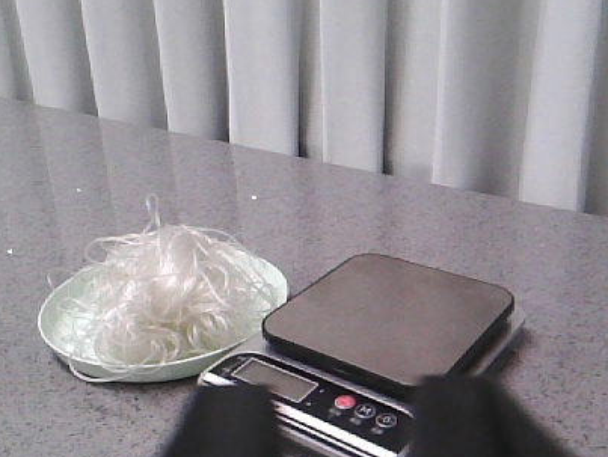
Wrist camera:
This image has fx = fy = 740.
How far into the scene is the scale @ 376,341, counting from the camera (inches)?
I'd estimate 18.8 in.
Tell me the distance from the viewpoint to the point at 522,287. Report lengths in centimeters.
60.8 cm, roughly.
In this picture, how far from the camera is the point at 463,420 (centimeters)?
About 9.9 cm from the camera.
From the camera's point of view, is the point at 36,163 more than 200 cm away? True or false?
False
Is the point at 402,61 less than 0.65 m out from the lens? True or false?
False
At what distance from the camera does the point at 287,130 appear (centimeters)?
The point at 287,130 sits about 95.0 cm away.
